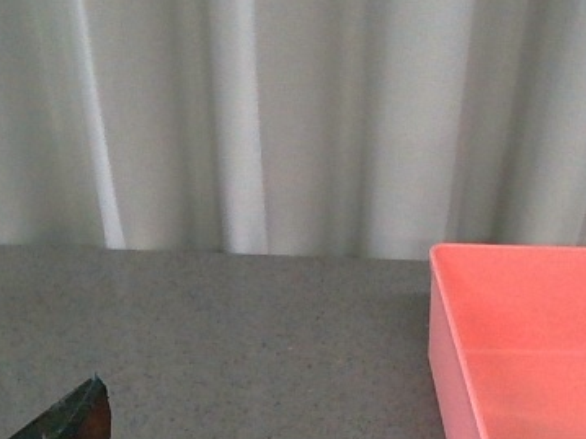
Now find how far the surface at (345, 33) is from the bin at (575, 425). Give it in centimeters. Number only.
40.9
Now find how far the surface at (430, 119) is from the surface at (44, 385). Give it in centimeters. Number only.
42.8
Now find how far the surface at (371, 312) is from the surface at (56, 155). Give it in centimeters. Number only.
39.0
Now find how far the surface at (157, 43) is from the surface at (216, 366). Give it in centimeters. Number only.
31.7
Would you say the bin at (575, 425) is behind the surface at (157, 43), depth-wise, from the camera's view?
No
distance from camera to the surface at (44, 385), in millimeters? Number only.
535
